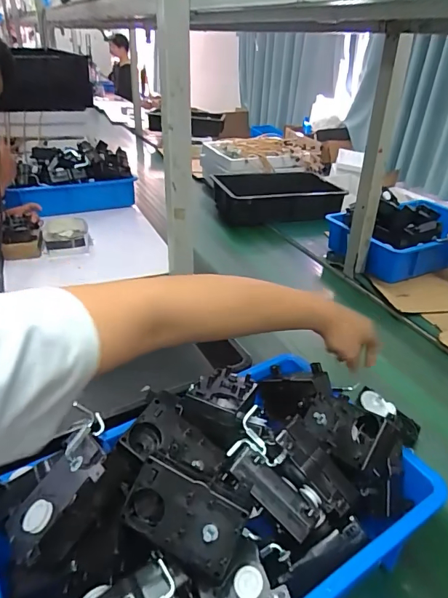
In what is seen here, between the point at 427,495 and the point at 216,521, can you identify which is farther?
the point at 427,495

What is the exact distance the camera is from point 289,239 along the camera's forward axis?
1253 mm

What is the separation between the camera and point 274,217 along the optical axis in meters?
1.446

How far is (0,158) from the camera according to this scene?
1041mm

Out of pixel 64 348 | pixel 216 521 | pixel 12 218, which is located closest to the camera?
pixel 64 348

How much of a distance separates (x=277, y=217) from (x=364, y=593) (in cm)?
118.3

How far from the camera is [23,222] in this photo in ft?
3.824

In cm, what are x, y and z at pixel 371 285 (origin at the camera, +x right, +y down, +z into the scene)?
(35.8, -3.4, 97.7)

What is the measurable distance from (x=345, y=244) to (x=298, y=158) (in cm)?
65.5

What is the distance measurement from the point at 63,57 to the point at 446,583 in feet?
7.495

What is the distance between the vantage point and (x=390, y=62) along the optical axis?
33.81 inches

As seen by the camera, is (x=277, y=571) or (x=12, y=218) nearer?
(x=277, y=571)

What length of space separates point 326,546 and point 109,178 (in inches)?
47.90

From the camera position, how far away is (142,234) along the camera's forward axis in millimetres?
1445

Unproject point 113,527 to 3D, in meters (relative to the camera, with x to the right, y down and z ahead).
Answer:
(-0.093, 0.197, 0.372)

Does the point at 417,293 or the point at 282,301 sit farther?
the point at 417,293

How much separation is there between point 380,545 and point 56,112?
1884 mm

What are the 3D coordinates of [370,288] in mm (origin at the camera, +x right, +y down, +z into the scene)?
(357, -27, 978)

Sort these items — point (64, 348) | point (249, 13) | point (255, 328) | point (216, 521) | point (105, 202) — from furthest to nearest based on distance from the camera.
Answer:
point (105, 202)
point (249, 13)
point (255, 328)
point (216, 521)
point (64, 348)

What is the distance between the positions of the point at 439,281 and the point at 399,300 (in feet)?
0.515

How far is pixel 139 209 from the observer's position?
1.453 metres

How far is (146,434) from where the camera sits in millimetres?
457

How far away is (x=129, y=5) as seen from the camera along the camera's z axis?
97.1 centimetres
